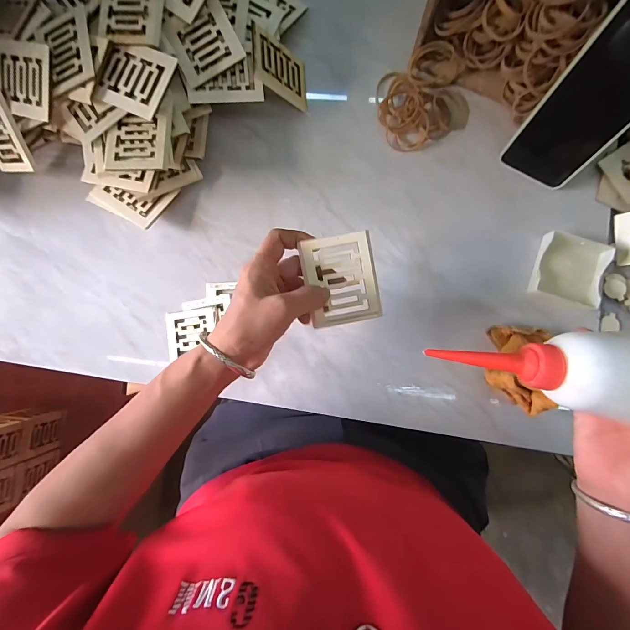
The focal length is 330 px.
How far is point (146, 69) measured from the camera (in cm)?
32.2

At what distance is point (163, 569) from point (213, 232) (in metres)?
0.332

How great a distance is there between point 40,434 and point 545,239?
839 millimetres

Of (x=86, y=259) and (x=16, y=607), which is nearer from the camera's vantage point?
(x=16, y=607)

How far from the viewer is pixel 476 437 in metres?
0.373

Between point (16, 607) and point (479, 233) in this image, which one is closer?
point (16, 607)

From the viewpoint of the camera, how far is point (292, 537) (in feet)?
0.692

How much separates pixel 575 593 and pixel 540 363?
0.220 metres

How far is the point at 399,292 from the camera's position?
386mm

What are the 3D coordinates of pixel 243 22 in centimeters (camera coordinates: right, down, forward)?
(-7.9, -32.1, 35.7)

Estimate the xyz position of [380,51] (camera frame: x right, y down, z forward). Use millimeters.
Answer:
(82, -330, 407)

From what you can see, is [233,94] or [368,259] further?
[233,94]

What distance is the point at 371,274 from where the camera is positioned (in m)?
0.301

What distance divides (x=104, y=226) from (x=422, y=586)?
0.478m

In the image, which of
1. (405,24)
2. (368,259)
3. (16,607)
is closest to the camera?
(16,607)

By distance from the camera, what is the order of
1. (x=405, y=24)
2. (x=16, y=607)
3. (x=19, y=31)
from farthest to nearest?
1. (x=405, y=24)
2. (x=19, y=31)
3. (x=16, y=607)

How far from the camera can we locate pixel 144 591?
19.2 cm

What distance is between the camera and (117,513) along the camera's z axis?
0.896 feet

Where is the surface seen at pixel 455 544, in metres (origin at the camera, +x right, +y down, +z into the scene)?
(0.107, 0.174, 0.247)

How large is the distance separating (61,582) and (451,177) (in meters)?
0.504

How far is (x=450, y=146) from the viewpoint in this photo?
1.319 ft

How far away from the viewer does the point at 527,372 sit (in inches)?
8.07

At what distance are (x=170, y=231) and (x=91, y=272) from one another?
11.3 cm
